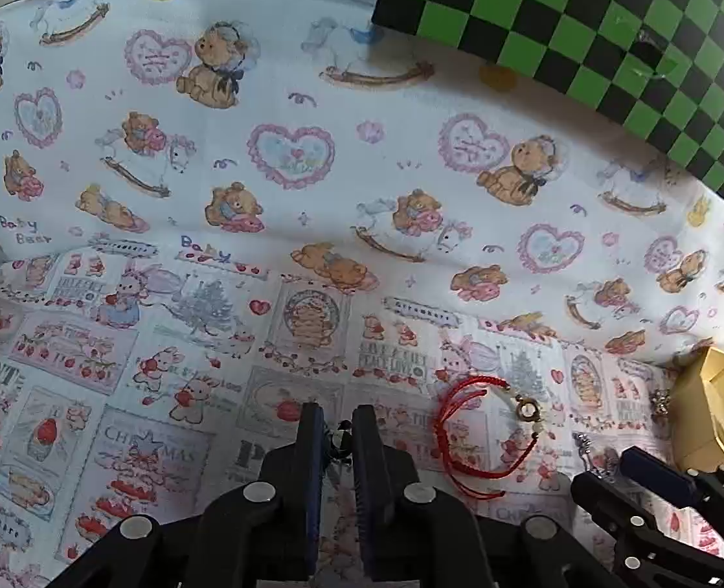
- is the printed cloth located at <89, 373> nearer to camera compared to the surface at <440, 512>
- No.
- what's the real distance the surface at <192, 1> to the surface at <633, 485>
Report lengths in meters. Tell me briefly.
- The distance separating the surface at <192, 1> and the surface at <633, 485> is roughly 0.32 m.
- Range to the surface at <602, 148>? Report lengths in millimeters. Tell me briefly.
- The z-distance from the camera to the surface at <602, 148> is 138 mm.
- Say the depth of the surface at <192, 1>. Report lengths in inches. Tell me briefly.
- The surface at <192, 1> is at a depth of 4 in.
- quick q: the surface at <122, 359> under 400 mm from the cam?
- Yes.
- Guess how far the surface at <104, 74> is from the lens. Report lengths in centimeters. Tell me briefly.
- The estimated depth of the surface at <104, 74> from the camera is 12 cm.
